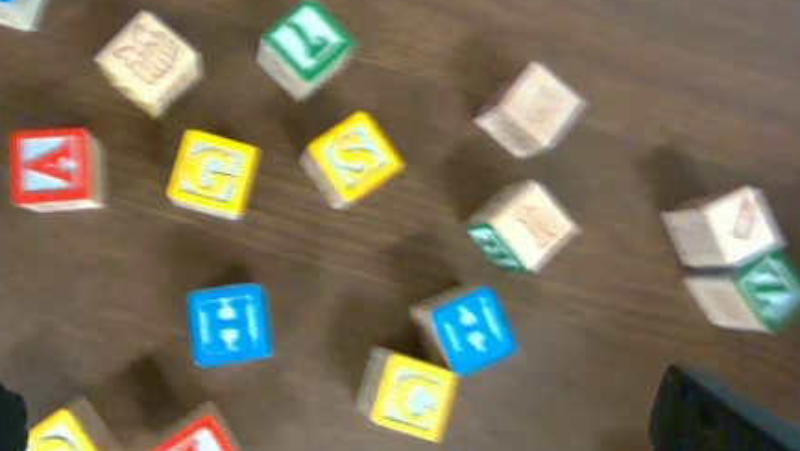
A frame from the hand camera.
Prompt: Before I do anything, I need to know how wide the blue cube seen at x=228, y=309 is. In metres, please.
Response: 0.032 m.

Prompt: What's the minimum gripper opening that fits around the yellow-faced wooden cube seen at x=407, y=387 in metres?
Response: 0.040 m.

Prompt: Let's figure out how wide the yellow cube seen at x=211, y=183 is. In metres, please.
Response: 0.033 m.

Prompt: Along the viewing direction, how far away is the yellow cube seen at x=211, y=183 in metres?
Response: 0.254 m.

